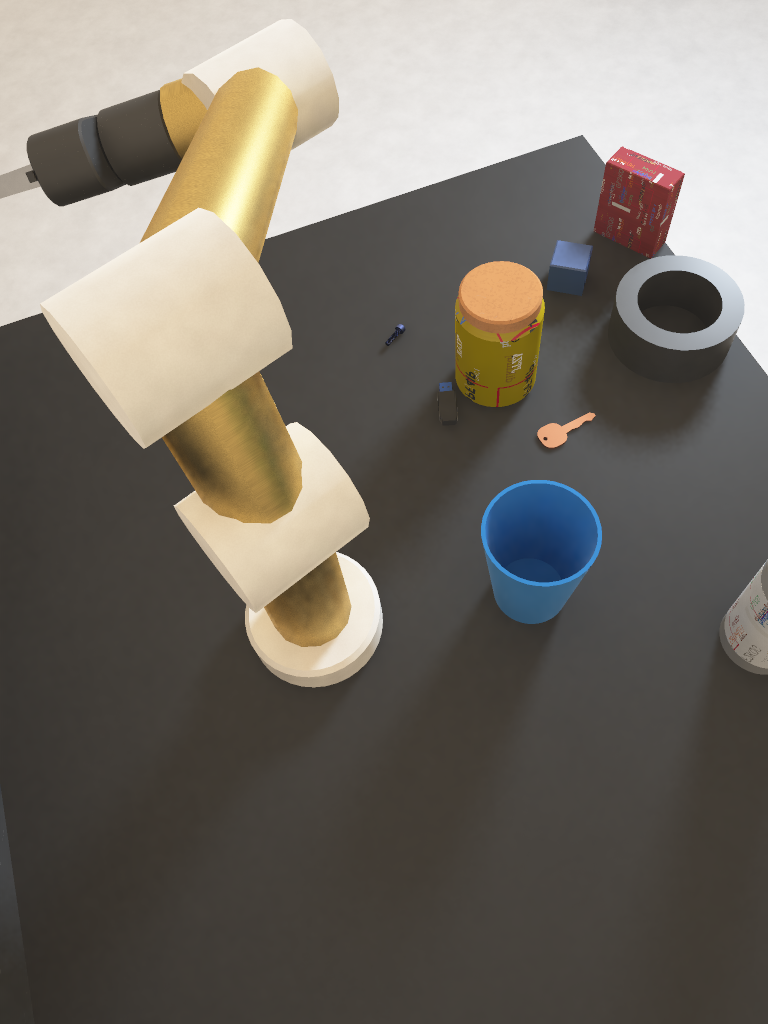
Does the jar near (498,333) or the block near (569,267) sit farther from the camera? Return JSON.
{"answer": "block"}
Find the distance between the jar near (498,333) and the block near (569,267). Use cm. Return JSON.
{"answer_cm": 17.4}
Would you say the spot at (73,49) is behind the spot at (640,305), depth-wise, from the camera's view? Return JSON.
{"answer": true}
which one is more distant the spot at (715,386) or the spot at (647,907)
Return JSON.
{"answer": "spot at (715,386)"}
distance camera the cup near (538,547)
Use cm. Return JSON.
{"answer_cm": 69.3}
